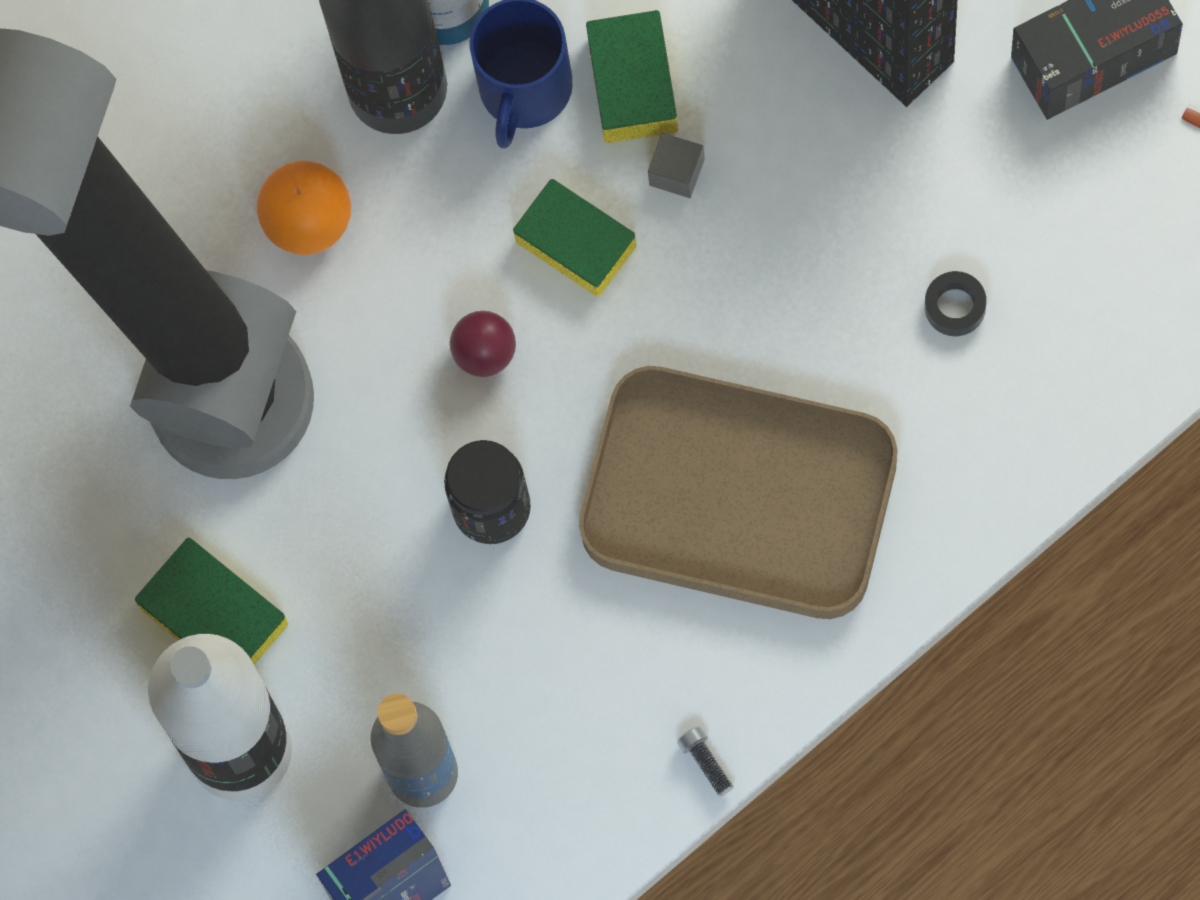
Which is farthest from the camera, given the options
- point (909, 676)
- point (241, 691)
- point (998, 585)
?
point (909, 676)

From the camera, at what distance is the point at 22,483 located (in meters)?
4.01

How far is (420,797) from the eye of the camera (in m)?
3.87

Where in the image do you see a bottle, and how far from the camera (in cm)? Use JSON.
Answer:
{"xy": [413, 752], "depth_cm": 375.8}

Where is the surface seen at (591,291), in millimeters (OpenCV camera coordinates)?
(-7, -136, 4023)

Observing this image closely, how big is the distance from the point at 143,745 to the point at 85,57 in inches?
29.78

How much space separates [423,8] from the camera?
3.88m

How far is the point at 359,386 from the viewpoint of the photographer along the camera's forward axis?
401.9 cm

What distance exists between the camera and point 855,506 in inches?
156.03

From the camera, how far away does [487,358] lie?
3.97 meters

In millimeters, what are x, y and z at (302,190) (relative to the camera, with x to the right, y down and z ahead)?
(-254, -221, 3991)

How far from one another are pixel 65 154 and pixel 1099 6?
1.03 metres

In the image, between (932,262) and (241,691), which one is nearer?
(241,691)

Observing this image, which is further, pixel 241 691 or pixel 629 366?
pixel 629 366

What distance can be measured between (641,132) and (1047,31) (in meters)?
0.36

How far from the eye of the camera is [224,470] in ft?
13.03

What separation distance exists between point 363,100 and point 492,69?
13.5cm

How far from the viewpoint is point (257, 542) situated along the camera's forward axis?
398.5 centimetres

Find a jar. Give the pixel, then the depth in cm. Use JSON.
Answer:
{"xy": [487, 492], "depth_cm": 387.9}
